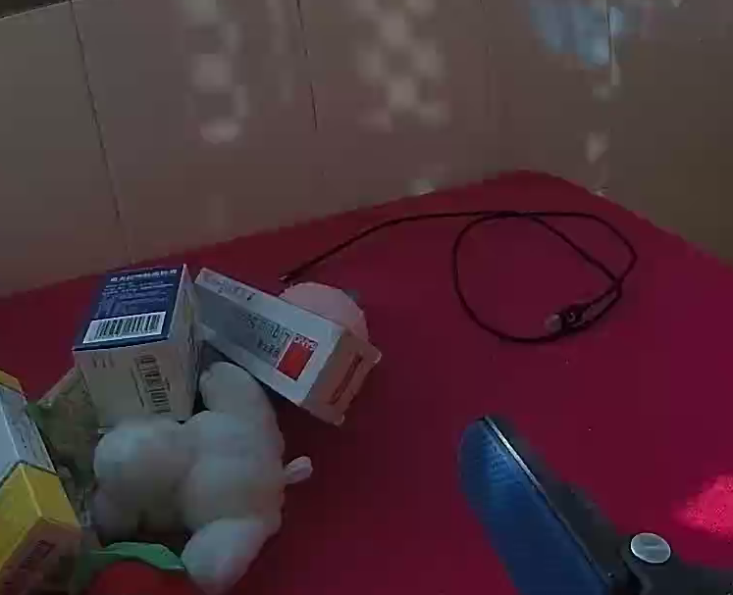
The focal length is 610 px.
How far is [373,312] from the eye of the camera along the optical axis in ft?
1.448

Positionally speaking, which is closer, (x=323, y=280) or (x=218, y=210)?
(x=323, y=280)

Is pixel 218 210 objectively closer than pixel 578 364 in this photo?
No

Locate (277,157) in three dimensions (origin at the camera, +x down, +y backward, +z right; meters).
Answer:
(-0.130, -0.549, -0.081)

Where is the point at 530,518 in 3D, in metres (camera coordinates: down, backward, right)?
(0.035, -0.092, 0.028)

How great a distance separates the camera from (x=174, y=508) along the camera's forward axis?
25.9 centimetres

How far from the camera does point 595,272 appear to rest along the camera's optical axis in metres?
0.463

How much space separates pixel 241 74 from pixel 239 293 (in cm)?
24.2

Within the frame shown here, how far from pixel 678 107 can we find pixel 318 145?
1.799ft

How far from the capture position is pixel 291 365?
294 mm

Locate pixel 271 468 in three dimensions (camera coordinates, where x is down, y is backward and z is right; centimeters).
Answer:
(8.0, -27.5, -4.2)

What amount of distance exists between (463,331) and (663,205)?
0.571 metres

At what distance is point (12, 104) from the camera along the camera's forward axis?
1.403 feet

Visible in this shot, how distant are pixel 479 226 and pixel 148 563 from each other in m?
0.422

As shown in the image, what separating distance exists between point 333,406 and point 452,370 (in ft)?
0.380

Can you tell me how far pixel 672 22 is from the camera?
2.266 ft

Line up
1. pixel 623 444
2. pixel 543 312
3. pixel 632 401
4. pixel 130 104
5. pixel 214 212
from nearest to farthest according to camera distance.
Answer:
pixel 623 444, pixel 632 401, pixel 543 312, pixel 130 104, pixel 214 212

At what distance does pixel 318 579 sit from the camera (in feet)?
0.832

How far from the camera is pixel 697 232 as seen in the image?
879 mm

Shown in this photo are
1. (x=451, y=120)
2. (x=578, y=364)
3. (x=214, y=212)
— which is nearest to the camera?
(x=578, y=364)

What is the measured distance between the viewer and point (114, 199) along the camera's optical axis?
502 mm

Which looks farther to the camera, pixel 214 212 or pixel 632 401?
pixel 214 212

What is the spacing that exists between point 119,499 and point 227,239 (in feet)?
1.131
